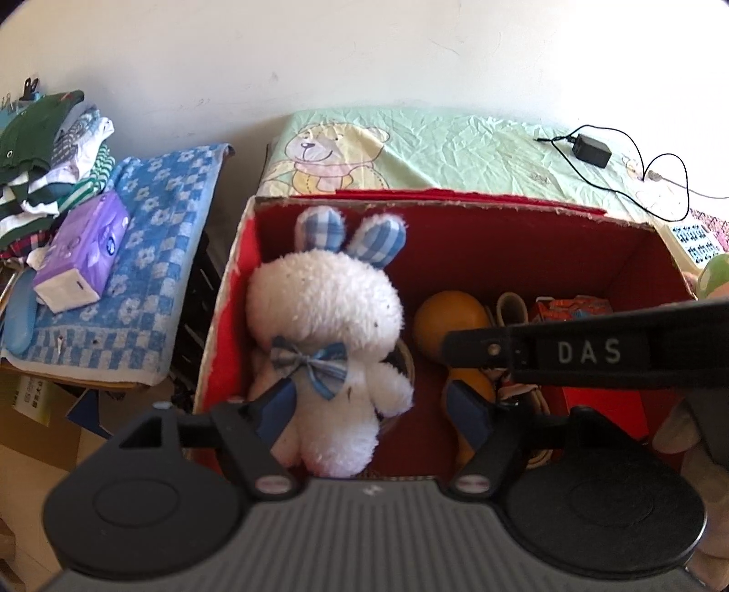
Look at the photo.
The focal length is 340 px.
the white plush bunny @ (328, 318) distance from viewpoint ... 15 cm
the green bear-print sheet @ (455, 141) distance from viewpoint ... 47 cm
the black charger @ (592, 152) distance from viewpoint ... 46 cm
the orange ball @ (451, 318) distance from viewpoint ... 23 cm
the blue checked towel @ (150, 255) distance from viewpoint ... 35 cm
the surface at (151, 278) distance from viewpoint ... 33 cm
